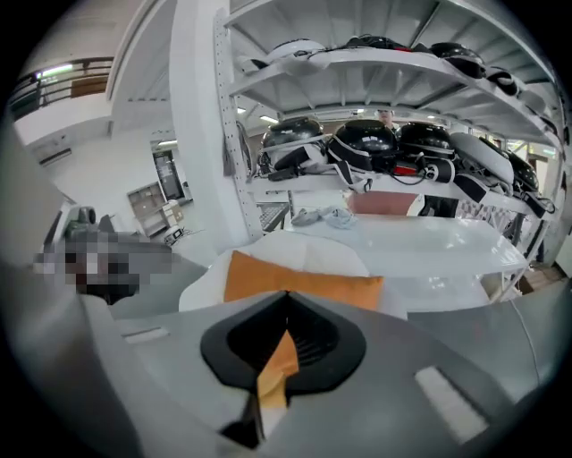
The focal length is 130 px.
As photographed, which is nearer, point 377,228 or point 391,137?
point 391,137

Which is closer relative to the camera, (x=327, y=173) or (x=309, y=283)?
(x=309, y=283)

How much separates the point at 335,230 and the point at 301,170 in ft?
1.789

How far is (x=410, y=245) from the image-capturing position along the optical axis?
24.25 inches

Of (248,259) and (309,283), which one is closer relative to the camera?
(309,283)

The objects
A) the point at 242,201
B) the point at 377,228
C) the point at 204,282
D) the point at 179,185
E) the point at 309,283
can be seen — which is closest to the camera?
the point at 309,283

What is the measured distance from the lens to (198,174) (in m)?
0.504

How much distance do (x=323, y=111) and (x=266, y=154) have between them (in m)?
0.586

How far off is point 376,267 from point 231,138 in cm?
85.9

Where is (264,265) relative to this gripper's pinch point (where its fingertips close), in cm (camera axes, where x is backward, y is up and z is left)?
(-33.8, -7.8, 7.1)

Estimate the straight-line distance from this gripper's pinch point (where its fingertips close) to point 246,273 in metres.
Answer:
0.366

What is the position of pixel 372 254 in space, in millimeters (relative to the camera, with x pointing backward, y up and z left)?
(-631, -146, -437)

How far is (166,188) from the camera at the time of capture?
410.5cm

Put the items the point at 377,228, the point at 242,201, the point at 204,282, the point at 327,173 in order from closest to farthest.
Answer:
the point at 327,173, the point at 204,282, the point at 242,201, the point at 377,228

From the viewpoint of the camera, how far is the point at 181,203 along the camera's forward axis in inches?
187.17

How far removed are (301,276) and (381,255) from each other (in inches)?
19.28

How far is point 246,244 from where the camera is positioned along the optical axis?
2.350 feet

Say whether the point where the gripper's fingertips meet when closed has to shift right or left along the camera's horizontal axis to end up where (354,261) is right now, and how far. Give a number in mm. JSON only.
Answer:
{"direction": "right", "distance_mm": 242}

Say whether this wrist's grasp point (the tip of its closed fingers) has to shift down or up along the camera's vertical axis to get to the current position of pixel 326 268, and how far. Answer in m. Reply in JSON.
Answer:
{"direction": "down", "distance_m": 0.098}

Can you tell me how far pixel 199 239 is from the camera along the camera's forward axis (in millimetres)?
2337

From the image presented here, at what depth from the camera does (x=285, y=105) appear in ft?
2.214

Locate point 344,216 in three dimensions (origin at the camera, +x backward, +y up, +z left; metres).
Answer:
(-0.878, 0.065, -0.383)

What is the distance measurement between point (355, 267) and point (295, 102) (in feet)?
3.064

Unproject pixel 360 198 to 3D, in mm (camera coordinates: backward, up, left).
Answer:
(-980, 223, -570)

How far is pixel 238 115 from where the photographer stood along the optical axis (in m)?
0.454

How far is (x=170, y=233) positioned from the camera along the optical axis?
2333mm

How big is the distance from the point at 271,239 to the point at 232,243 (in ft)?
0.735
